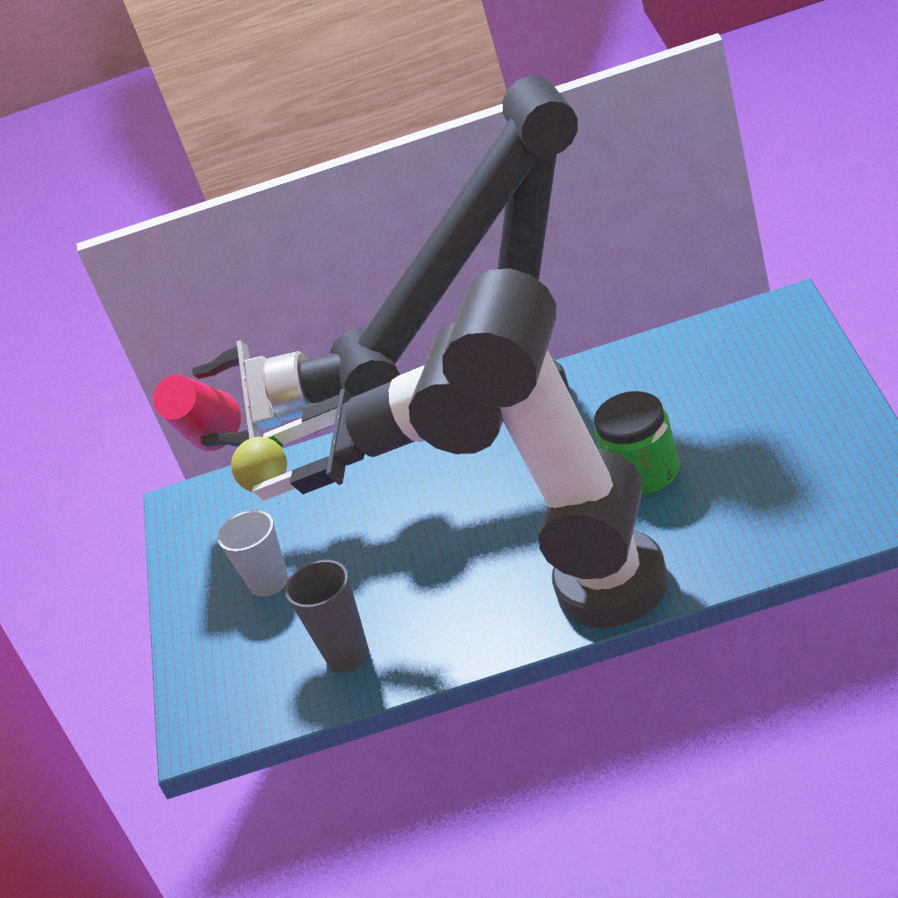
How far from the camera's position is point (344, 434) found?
189.8 cm

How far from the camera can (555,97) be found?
79.08 inches

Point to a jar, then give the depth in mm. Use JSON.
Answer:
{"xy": [639, 436], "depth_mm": 2020}

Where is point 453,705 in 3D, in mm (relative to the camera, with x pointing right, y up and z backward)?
(4, -273, -1938)

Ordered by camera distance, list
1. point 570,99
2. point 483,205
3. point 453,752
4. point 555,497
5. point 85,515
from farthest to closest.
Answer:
1. point 85,515
2. point 453,752
3. point 570,99
4. point 483,205
5. point 555,497

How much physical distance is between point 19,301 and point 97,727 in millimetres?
1530

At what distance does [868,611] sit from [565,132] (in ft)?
3.96

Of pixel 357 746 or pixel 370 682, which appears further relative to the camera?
pixel 357 746

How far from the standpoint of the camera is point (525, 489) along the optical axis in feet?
7.01

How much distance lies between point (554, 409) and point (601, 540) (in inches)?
6.12

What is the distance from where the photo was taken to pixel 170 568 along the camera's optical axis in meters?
2.20

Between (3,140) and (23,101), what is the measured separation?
169 millimetres

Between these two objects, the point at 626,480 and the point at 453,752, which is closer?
the point at 626,480

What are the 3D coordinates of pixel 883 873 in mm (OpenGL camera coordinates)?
(605, -591, -2535)

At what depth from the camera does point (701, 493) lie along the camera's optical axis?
80.82 inches

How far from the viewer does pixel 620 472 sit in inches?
74.59

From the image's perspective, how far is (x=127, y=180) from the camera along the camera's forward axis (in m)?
4.71

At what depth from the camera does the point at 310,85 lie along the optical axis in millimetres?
3776
